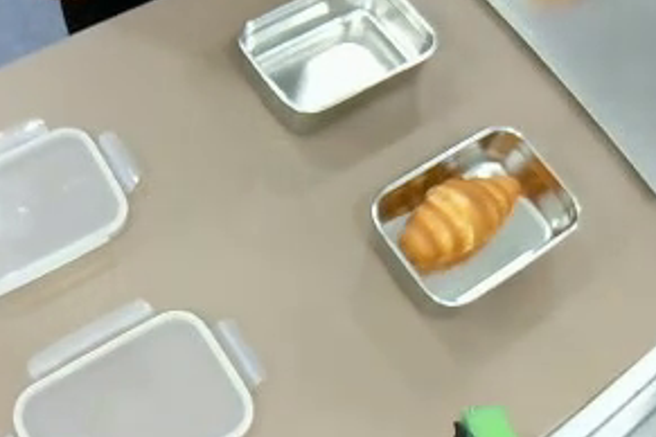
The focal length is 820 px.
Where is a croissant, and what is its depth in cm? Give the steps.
Pixel: (458, 215)
Opposite edges: (431, 188), (486, 244)
Size in the image = √((486 − 431)² + (244 − 188)²) = 78 px
Actual size ≈ 7.4 cm
Depth = focal length × actual size / size in the image = 820 × 7.4 / 78 = 77.8 cm
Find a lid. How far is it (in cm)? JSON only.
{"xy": [143, 413], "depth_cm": 68.1}
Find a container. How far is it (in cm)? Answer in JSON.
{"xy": [548, 215], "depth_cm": 74.9}
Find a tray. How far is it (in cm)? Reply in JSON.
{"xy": [643, 50], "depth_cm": 88.5}
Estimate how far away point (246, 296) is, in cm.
73.4
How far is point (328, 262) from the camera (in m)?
0.752
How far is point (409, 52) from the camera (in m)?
0.837
